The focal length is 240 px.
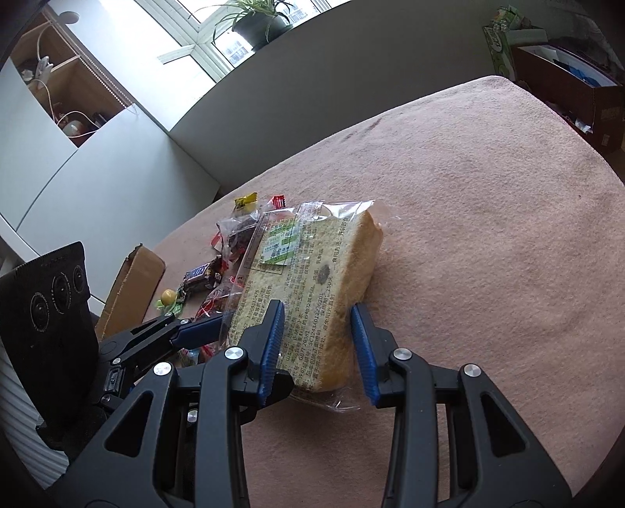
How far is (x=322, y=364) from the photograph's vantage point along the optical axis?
0.331 feet

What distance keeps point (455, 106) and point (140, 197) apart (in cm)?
78.1

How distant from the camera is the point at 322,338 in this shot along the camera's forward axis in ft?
0.35

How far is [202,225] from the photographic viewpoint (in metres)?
0.38

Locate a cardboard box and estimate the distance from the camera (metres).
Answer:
[133, 289], 0.326 metres

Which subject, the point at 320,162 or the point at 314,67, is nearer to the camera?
the point at 320,162

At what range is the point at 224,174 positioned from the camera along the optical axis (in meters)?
0.86

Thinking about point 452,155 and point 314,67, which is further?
point 314,67

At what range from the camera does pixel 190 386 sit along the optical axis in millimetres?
62

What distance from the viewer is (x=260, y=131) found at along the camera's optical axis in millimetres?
712

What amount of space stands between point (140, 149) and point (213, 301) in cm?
74.6

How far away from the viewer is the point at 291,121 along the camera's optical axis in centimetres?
68.3

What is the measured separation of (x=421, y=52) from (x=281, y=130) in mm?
508

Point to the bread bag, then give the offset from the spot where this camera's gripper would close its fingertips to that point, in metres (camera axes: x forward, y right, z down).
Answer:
(313, 281), offset (-0.005, -0.001, -0.018)

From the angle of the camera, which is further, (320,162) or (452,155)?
(320,162)

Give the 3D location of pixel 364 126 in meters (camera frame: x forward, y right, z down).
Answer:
(0.266, 0.063, -0.148)

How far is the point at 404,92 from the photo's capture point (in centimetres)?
57.4

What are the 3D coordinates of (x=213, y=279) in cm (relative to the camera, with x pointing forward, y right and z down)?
(24.4, -10.9, 3.6)

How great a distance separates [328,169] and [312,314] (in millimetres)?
183
